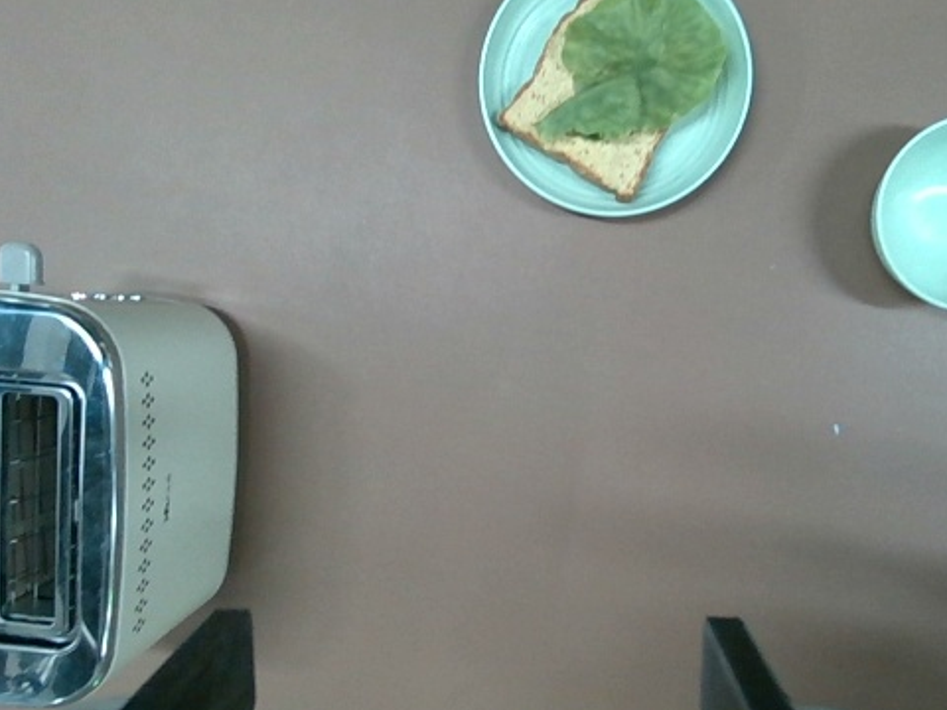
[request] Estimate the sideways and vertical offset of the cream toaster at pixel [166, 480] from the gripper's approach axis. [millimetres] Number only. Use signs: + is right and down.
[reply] -230, 42
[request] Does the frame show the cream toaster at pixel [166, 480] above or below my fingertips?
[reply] above
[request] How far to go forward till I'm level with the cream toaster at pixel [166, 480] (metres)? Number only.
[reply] 0.340
